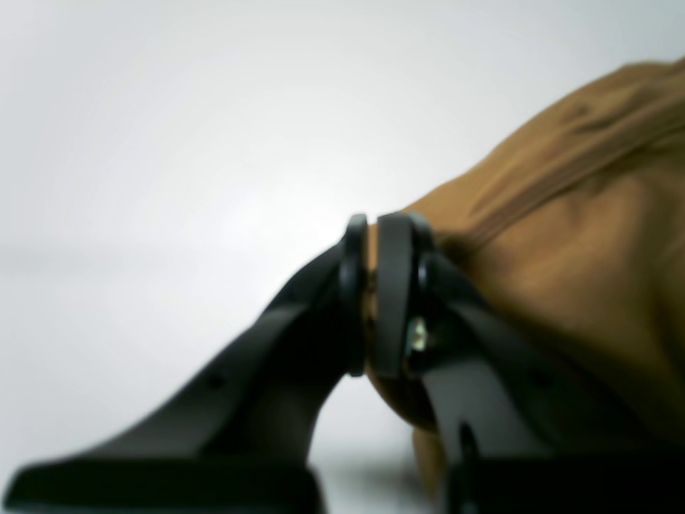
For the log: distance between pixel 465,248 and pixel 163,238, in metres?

About 0.145 m, straight-line.

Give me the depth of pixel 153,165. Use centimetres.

Approximately 20.6 cm.

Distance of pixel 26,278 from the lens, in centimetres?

Close to 22.0 cm.

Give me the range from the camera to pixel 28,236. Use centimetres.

The camera is 22.3 cm from pixel 28,236.

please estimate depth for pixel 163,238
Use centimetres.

19.9 cm or so.

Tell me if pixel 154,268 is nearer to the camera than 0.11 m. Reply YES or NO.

NO

